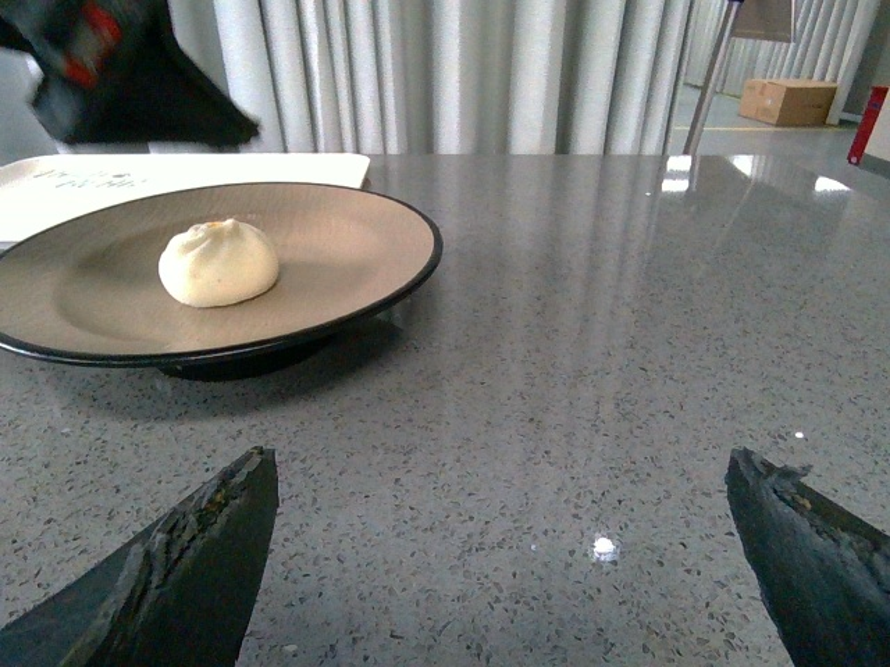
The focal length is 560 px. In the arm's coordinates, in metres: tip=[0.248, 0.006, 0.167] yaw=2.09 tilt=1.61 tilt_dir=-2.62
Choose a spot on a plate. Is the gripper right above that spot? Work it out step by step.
Plate: pixel (88, 302)
Where the gripper would land: below the picture
Gap right in the picture ≈ -0.191 m
Gap up in the picture ≈ 0.175 m
Picture right, in the arm's axes = (cos(yaw), sin(yaw)) = (cos(2.09), sin(2.09)) = (-0.496, 0.868)
Picture up, in the arm's axes = (-sin(yaw), cos(yaw)) = (-0.868, -0.496)
Move = gap right × picture right + gap up × picture up = -0.191 × (-0.496, 0.868) + 0.175 × (-0.868, -0.496) = (-0.057, -0.253) m
New position = tip + move = (0.248, 0.006) + (-0.057, -0.253) = (0.191, -0.247) m
Distance to move = √((-0.057)² + (-0.253)²) = 0.259 m
Lined up (within 0.02 m)? 0.259 ≥ 0.02, so no
